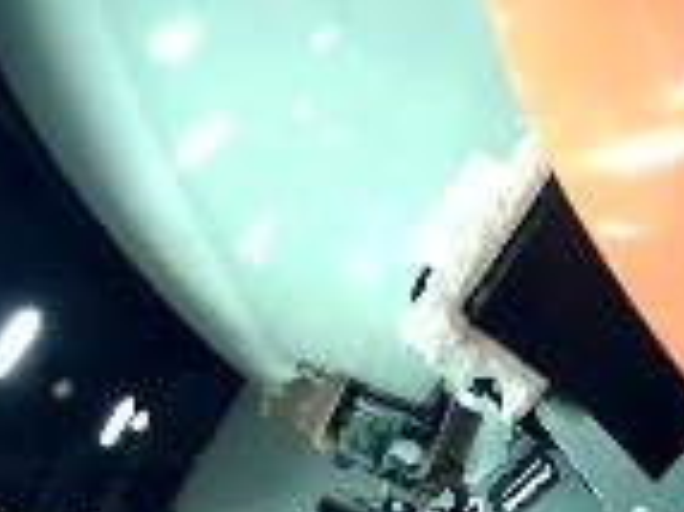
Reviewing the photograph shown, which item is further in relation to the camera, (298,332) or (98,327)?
(98,327)

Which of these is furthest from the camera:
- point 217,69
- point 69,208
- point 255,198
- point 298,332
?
point 69,208

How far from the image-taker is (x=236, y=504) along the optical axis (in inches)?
199.32

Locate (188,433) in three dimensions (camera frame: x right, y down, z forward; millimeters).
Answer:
(-2512, 2931, 5458)

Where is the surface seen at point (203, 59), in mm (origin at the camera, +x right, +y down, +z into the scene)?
(-363, -493, 818)

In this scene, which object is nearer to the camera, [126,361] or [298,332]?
[298,332]

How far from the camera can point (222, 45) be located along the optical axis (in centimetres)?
75.9

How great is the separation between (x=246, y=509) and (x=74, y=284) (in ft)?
13.85

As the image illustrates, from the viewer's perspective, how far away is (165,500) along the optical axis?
5.10m

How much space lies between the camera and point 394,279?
118.6 cm

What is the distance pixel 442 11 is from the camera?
488 millimetres

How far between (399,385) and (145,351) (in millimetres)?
3678

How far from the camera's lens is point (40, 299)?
291.7 cm

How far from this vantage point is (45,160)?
252.1 centimetres

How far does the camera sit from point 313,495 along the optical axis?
197.96 inches

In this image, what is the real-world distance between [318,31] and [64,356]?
4.20 metres

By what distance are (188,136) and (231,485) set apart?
6.04m

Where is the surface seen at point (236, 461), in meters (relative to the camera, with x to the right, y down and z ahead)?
(-1.775, 3.462, 5.586)

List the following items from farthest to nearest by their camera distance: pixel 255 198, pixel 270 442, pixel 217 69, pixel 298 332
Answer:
1. pixel 270 442
2. pixel 298 332
3. pixel 255 198
4. pixel 217 69

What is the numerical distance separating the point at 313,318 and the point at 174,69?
4.164 ft

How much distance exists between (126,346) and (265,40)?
4.46 metres

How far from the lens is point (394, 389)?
2.19 m

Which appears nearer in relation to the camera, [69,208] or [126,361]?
[69,208]
